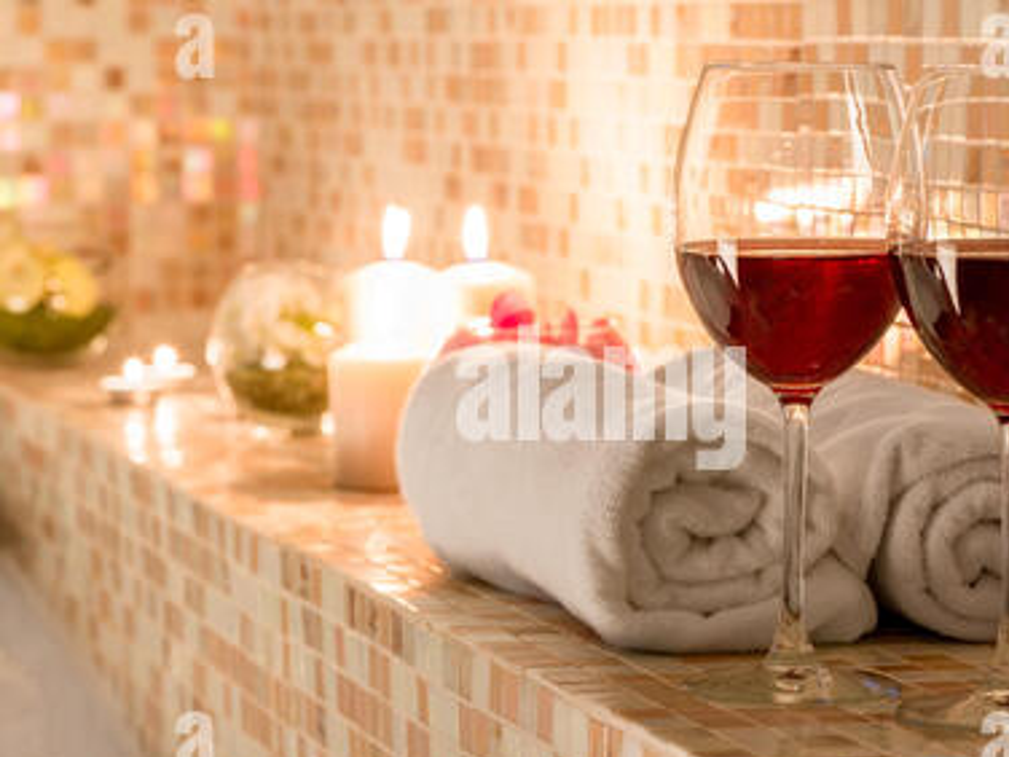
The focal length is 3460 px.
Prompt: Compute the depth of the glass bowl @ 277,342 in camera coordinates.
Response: roughly 1.82m

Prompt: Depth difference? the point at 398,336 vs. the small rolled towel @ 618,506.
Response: roughly 0.48m

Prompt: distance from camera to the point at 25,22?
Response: roughly 2.30m

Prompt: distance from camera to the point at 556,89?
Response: roughly 1.83m

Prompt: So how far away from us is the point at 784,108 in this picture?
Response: roughly 1.18m

